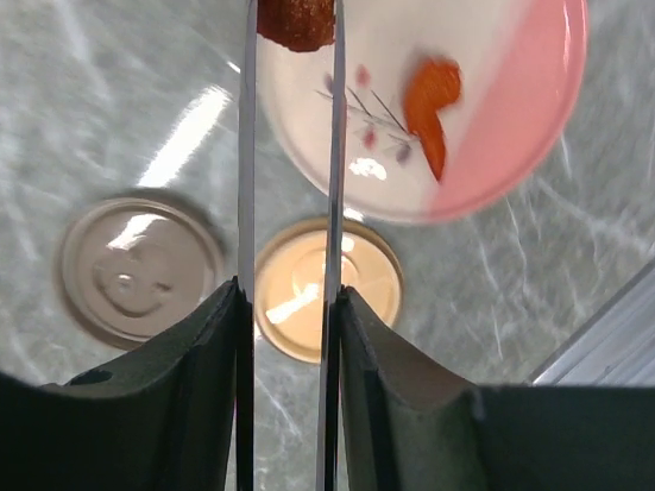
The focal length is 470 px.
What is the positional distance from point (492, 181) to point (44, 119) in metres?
0.304

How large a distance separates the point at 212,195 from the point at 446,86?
0.169 metres

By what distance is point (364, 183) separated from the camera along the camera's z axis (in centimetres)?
31.9

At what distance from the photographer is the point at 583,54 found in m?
0.301

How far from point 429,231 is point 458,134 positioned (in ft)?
0.235

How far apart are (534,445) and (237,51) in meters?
0.303

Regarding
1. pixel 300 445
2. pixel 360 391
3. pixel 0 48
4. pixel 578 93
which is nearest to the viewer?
pixel 360 391

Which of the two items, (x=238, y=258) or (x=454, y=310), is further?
(x=454, y=310)

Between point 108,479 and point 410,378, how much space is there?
46 millimetres

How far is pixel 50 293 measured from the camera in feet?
1.083

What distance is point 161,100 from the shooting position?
29.6 cm

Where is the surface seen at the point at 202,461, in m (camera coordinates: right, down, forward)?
(-0.024, 0.042, 0.090)

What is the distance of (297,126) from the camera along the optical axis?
0.302 metres

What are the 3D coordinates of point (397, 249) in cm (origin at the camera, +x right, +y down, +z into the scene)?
(5.2, 0.3, 34.6)

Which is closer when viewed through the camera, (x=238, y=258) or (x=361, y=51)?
(x=361, y=51)

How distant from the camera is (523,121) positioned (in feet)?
1.039

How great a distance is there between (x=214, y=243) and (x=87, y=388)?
0.268 m

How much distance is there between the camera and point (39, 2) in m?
0.271

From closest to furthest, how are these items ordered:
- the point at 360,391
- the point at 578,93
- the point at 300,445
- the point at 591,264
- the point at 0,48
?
1. the point at 360,391
2. the point at 0,48
3. the point at 578,93
4. the point at 591,264
5. the point at 300,445

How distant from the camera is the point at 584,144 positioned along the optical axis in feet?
1.100

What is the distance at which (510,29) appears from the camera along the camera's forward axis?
0.974ft

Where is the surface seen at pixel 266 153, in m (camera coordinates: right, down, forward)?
(-0.041, -0.062, 0.314)

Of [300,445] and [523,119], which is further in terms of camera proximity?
[300,445]
